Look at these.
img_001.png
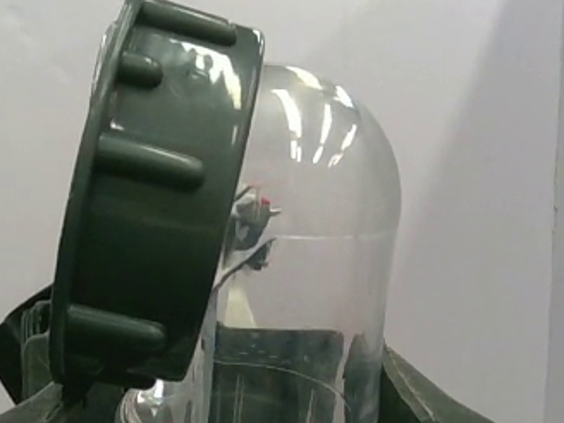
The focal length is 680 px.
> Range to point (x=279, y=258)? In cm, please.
10.7 centimetres.
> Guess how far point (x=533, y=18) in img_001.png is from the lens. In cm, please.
88.4 centimetres.
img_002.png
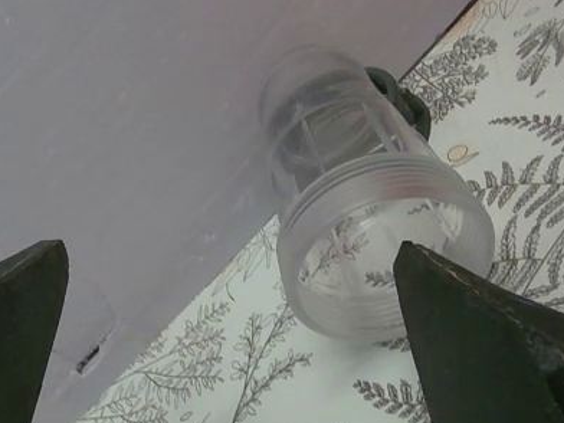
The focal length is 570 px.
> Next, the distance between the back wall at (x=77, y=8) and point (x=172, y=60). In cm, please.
4.3 centimetres.
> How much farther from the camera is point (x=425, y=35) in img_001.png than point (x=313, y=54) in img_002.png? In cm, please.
58.5 centimetres.
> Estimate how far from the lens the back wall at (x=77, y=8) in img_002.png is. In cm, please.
20.8 centimetres.
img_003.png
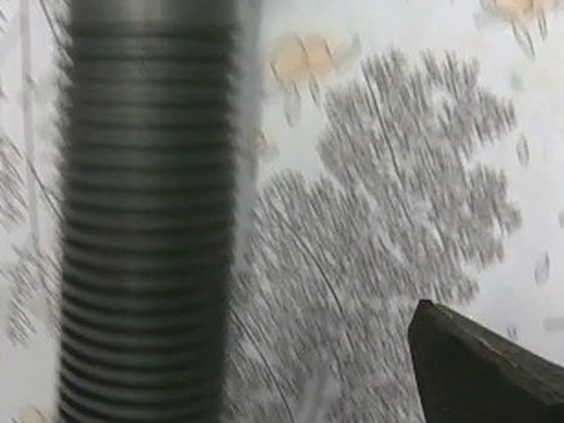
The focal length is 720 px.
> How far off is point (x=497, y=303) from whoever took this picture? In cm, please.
20.6 centimetres.
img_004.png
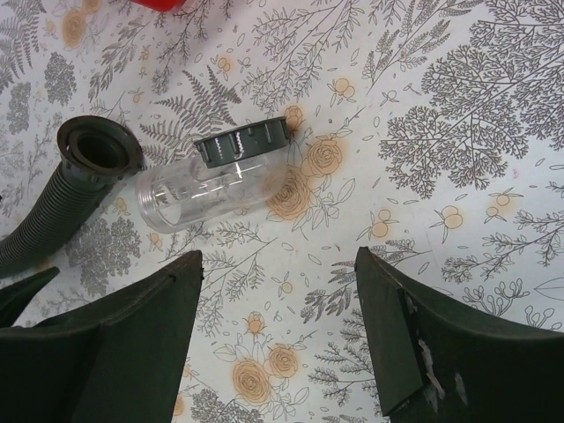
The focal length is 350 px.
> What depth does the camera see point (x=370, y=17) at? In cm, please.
23.5 centimetres.
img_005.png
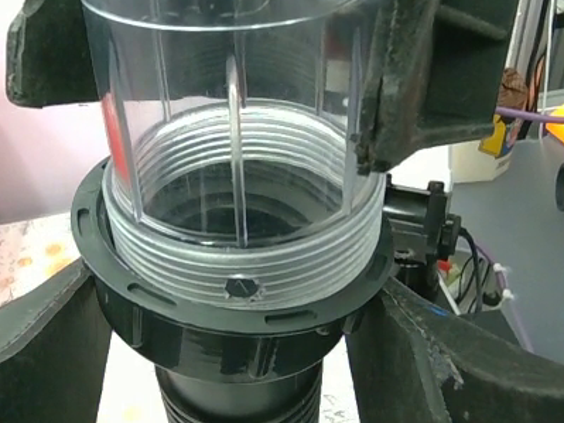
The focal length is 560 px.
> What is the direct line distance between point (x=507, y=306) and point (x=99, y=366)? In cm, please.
54.1 centimetres.
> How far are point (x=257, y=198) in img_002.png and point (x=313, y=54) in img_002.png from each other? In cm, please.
7.2 centimetres.
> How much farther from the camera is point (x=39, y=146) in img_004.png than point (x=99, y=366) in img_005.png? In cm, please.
29.5 centimetres.
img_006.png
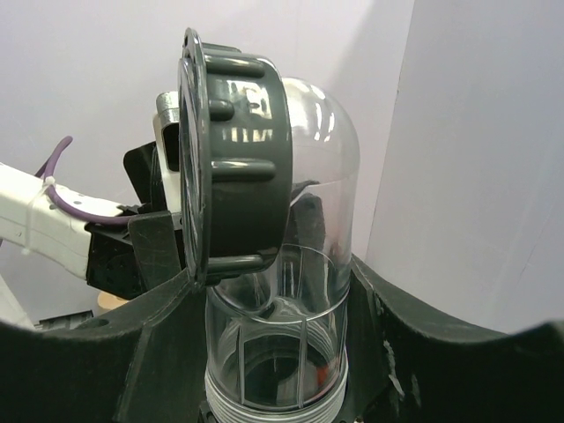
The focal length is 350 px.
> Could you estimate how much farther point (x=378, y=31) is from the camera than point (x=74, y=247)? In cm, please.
50.4 centimetres.
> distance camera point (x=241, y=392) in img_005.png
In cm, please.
12.1 centimetres.
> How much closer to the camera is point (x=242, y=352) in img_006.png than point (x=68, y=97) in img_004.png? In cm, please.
28.2 centimetres.
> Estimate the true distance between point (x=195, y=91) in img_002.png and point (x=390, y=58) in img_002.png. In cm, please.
9.8 centimetres.
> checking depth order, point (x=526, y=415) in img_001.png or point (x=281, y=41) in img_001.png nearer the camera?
Point (x=281, y=41) in img_001.png.
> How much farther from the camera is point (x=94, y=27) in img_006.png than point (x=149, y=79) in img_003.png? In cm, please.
41.1 centimetres.
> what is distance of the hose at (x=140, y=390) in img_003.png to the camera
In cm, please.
17.5 centimetres.
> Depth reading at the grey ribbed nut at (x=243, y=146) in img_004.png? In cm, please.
22.1 centimetres.
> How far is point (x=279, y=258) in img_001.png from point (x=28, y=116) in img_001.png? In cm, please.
65.3 centimetres.
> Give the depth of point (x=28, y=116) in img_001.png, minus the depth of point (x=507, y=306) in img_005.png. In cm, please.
10.5 centimetres.
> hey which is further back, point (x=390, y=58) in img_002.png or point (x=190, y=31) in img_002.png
Point (x=390, y=58) in img_002.png.
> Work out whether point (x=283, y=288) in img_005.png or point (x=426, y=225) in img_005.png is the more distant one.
Point (x=426, y=225) in img_005.png.
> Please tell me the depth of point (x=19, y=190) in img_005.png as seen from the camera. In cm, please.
77.6 centimetres.
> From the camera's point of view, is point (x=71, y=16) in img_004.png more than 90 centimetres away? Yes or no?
No.
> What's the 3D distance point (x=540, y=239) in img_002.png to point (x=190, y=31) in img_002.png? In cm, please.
15.2 centimetres.
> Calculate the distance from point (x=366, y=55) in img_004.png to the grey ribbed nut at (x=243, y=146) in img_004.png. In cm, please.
10.8 centimetres.
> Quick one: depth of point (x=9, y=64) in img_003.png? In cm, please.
21.0 centimetres.
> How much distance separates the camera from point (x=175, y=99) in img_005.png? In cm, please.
8.2 centimetres.
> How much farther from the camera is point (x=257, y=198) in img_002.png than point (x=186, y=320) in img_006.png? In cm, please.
17.3 centimetres.
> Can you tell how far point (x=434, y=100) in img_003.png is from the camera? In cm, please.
20.0 centimetres.
